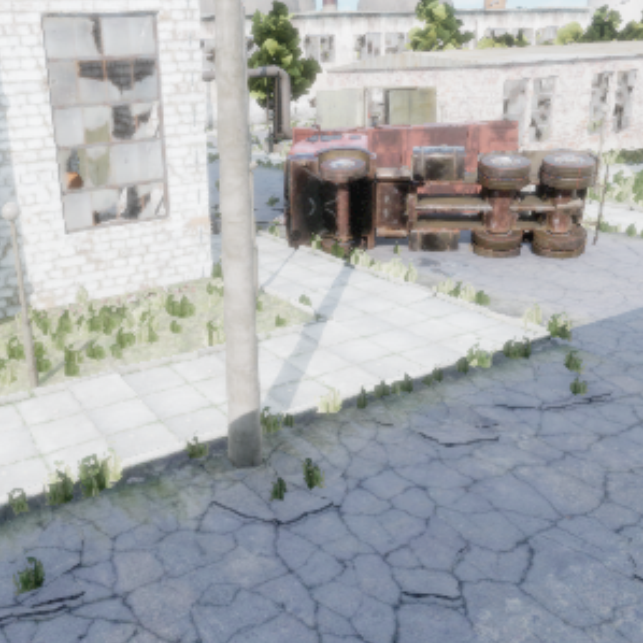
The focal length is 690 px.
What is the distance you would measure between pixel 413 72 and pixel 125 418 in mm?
30357

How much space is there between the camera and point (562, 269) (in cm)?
1931

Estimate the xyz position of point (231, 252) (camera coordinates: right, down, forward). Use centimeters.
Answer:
(-122, -92, 889)

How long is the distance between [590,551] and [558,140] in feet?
104

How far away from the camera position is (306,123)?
6223 centimetres

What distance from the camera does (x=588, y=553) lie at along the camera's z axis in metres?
8.72

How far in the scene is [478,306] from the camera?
16.2 metres

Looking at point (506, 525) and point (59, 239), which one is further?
point (59, 239)

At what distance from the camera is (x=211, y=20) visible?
191ft

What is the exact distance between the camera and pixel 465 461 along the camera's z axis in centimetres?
1045

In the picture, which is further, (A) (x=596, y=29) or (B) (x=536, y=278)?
(A) (x=596, y=29)

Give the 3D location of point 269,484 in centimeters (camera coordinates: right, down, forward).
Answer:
(-78, 222, 965)

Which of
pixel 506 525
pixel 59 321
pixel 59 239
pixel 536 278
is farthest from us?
pixel 536 278

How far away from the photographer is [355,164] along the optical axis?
1972 cm

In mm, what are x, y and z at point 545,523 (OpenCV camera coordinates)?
(2612, 2416, 9196)

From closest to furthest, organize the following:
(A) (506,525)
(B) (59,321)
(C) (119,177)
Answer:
(A) (506,525), (B) (59,321), (C) (119,177)

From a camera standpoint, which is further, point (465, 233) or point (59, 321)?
point (465, 233)

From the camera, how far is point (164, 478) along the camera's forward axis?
9693 millimetres

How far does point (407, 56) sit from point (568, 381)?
27797 mm

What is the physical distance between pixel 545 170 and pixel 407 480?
40.4 feet

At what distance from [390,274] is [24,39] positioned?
1063 cm

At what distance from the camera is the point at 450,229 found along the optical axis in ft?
68.1

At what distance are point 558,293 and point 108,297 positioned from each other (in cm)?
1093
